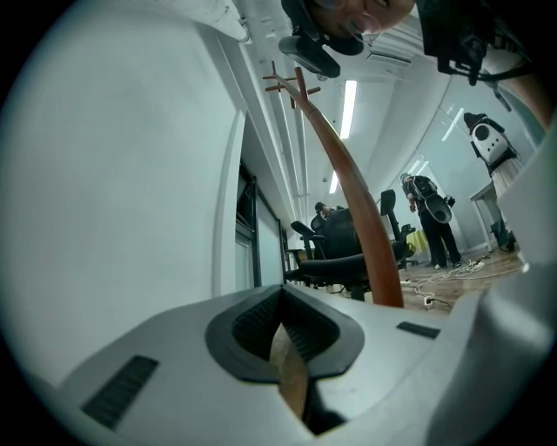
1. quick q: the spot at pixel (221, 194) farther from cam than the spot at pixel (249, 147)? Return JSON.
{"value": false}
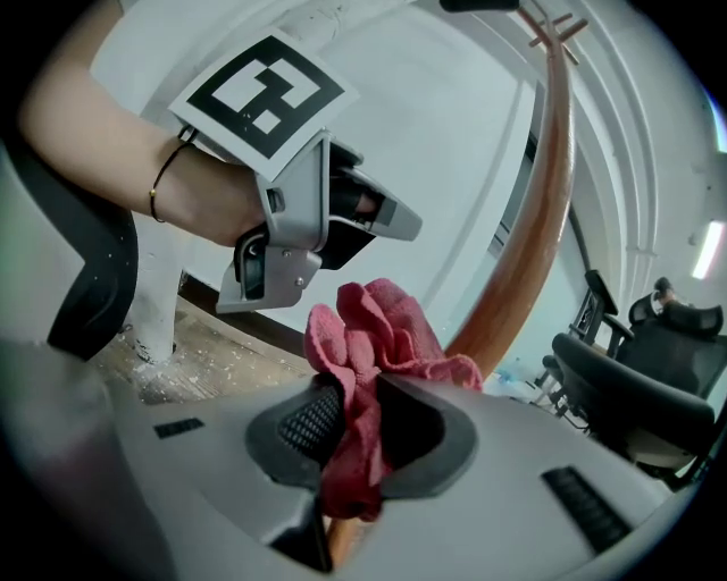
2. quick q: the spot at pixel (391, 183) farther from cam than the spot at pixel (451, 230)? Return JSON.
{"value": false}
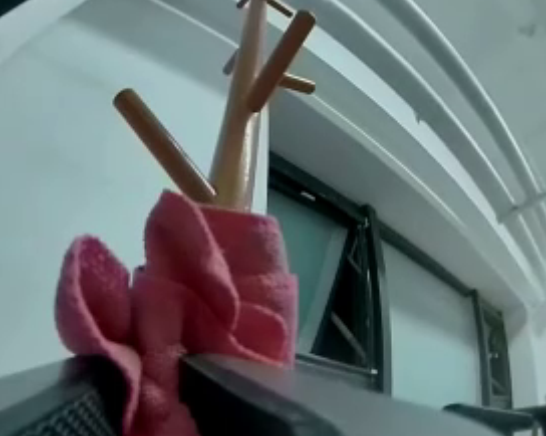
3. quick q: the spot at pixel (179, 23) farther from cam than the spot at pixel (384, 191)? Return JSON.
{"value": false}
